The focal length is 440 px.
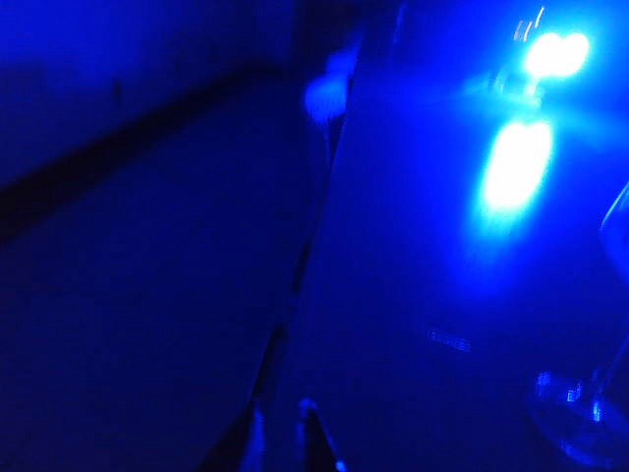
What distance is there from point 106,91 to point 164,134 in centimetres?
66.3

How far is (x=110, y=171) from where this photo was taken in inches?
94.65

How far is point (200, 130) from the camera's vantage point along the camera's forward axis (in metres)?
3.060

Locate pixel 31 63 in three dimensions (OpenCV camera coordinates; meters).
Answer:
(-1.212, -0.724, 1.861)

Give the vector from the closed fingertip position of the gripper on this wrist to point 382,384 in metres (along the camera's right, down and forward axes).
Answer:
(0.053, 0.071, 0.235)

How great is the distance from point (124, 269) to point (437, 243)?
140.3 centimetres

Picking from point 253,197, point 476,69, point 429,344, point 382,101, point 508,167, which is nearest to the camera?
point 429,344

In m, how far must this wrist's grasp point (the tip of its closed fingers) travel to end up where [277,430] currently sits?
0.210

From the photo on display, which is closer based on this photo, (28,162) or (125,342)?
(125,342)

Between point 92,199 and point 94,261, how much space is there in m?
0.562

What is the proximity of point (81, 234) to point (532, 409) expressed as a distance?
1.892 m

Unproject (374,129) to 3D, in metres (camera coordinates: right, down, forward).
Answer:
(0.118, -0.244, 1.010)

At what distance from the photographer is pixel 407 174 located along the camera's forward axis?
29.72 inches

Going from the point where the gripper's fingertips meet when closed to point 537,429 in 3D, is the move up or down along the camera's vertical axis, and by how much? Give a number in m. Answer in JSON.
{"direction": "down", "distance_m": 0.094}

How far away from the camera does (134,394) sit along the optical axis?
115.4 centimetres

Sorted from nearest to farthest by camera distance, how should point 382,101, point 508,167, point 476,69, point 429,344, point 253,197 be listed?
point 429,344, point 508,167, point 382,101, point 476,69, point 253,197

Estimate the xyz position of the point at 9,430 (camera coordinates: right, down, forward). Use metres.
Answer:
(-0.725, 0.447, 1.027)

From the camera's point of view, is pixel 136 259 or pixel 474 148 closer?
pixel 474 148

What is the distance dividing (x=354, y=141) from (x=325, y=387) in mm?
659

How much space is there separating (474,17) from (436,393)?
5.473ft

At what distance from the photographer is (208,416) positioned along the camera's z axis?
1119 millimetres

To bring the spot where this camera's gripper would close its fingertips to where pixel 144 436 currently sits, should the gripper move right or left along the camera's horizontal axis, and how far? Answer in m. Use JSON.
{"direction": "left", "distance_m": 0.408}

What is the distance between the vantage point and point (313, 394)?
31.4 cm

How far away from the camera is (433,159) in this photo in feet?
2.776

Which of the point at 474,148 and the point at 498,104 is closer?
the point at 474,148

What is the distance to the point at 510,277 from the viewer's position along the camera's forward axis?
0.487 meters

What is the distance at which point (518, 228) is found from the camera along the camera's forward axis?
0.606m
